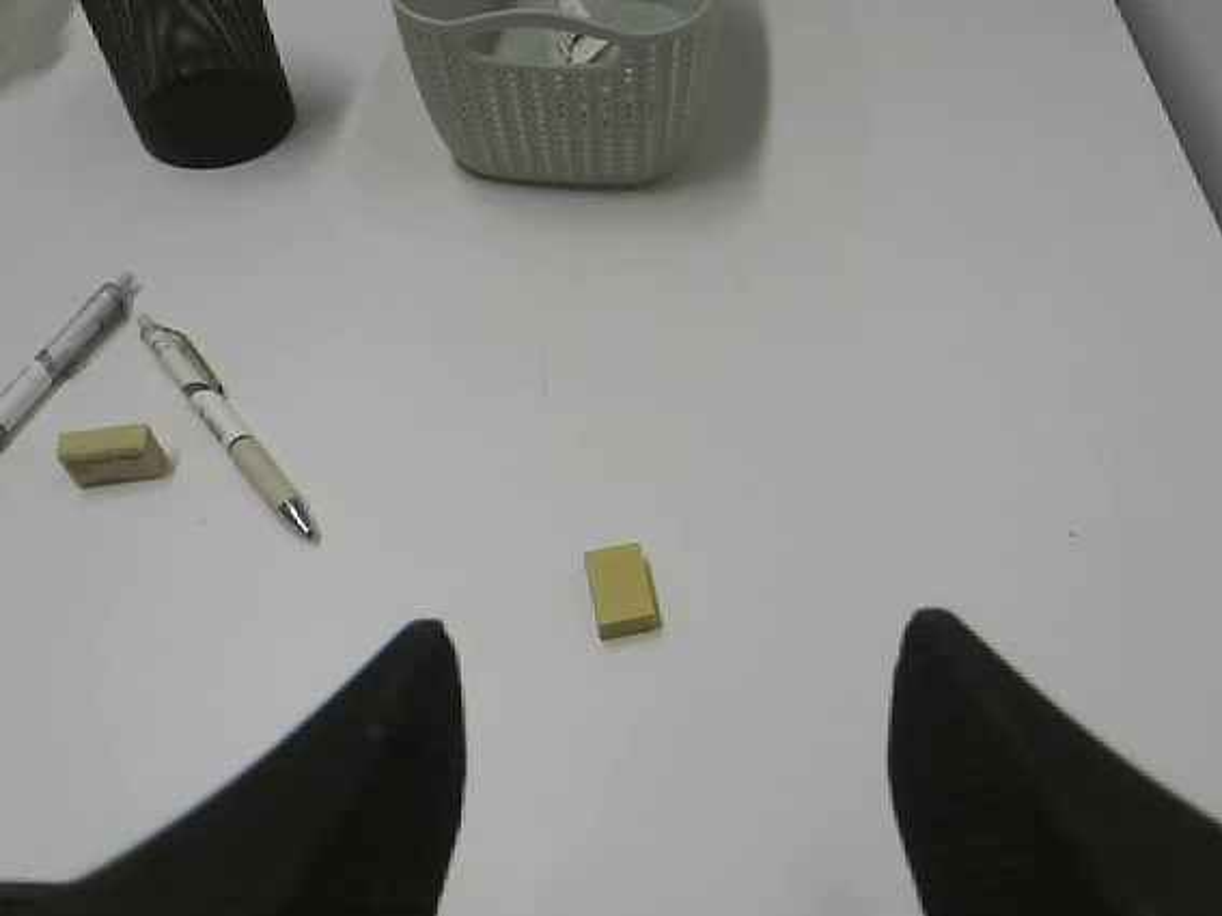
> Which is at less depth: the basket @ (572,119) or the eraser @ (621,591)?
the eraser
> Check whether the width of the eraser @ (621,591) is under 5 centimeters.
yes
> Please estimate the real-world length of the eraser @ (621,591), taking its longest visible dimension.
Roughly 3.4 centimeters at its longest.
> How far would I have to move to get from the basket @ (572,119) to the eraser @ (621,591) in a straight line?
My estimate is 23.6 centimeters.
